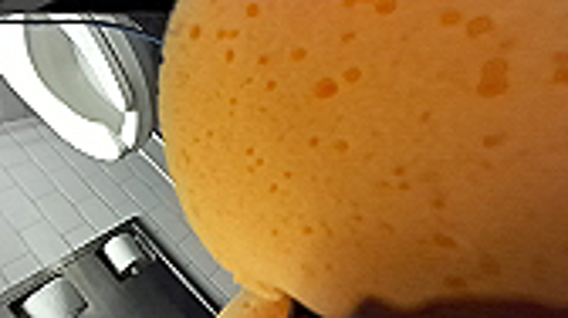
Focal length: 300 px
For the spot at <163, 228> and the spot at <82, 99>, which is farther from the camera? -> spot at <163, 228>
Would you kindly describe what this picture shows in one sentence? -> A large orange-yellow object with a spotted, sponge-like surface fills much of the view, with a white toilet, a grey tiled floor and white objects in a dark frame to its left.
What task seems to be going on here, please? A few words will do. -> Possibly cleaning with a sponge
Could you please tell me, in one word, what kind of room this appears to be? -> Bathroom
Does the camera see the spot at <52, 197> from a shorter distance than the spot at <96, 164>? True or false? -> true
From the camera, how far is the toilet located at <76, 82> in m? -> 0.78
